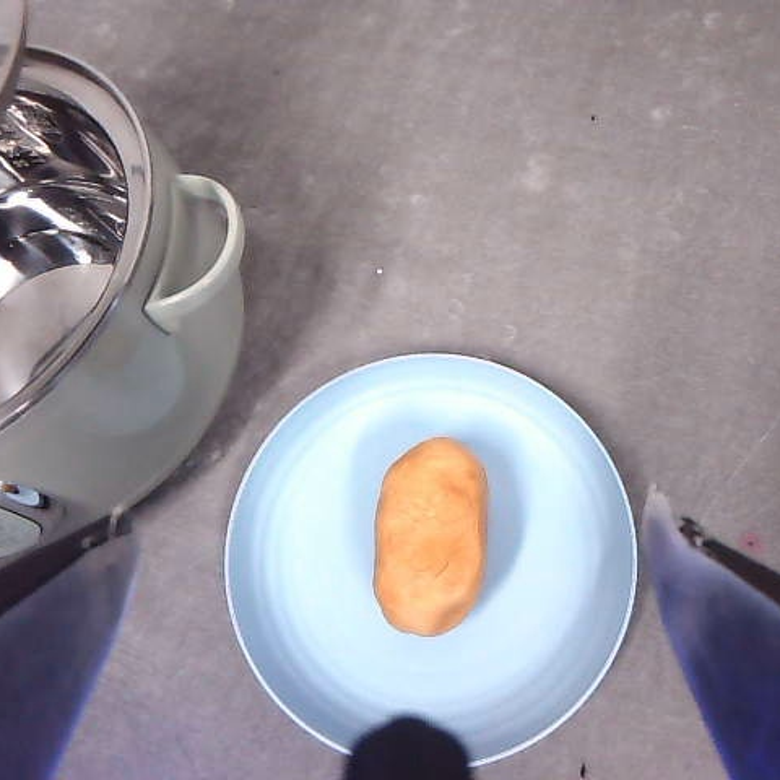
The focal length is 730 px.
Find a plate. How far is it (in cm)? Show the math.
Location: (507, 675)
Endpoints: (228, 536), (634, 576)
Apparent size = √((634 - 228)² + (576 - 536)²) = 408 px
True size ≈ 19.9 cm
Distance = focal length × true size / apparent size = 730 × 19.9 / 408 = 35.6 cm
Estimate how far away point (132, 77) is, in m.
0.549
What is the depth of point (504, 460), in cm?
38.8
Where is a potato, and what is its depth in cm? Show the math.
Location: (433, 511)
Endpoints: (428, 634), (433, 439)
Apparent size = √((433 - 428)² + (634 - 439)²) = 195 px
True size ≈ 8.8 cm
Distance = focal length × true size / apparent size = 730 × 8.8 / 195 = 32.9 cm
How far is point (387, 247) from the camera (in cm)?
45.5
